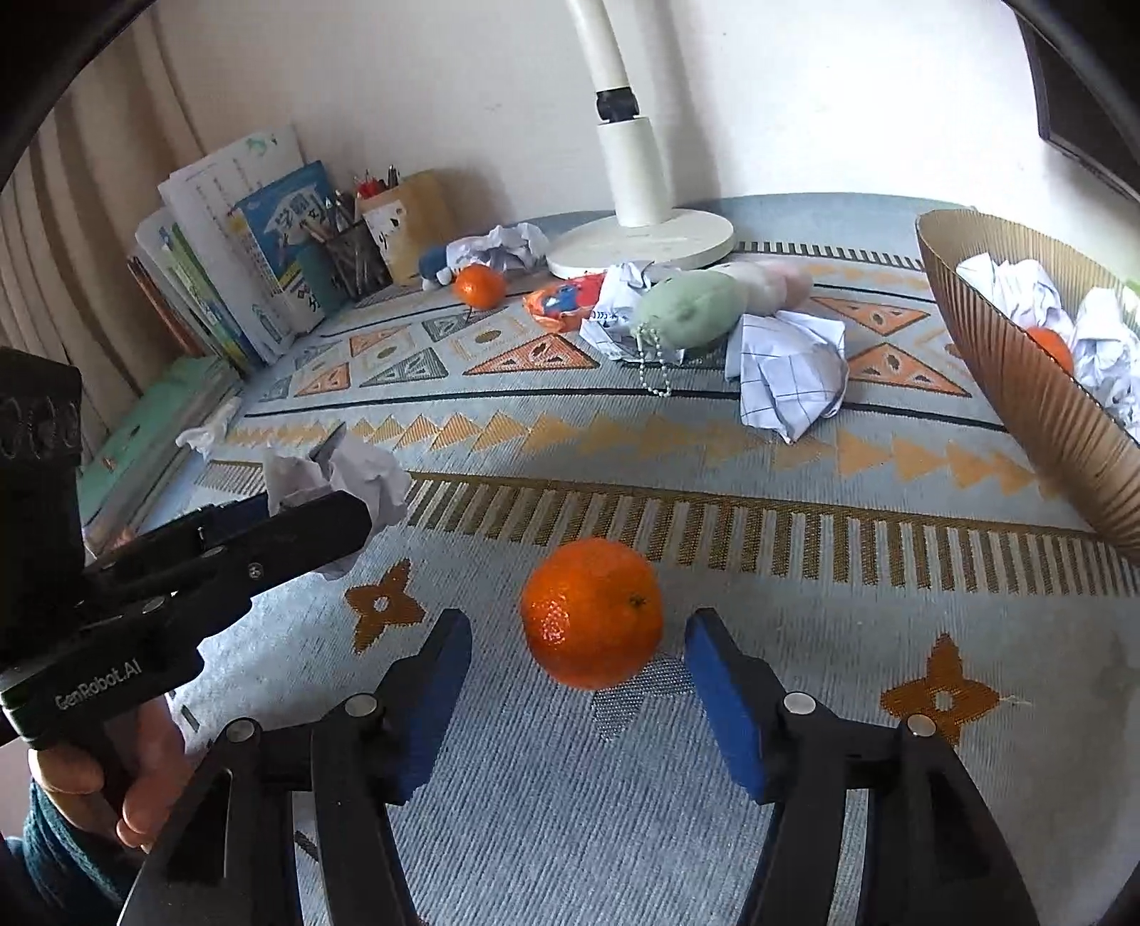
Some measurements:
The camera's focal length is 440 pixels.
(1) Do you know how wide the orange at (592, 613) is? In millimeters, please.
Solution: 36 millimeters.
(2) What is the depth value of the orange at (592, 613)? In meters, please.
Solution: 0.100 meters.
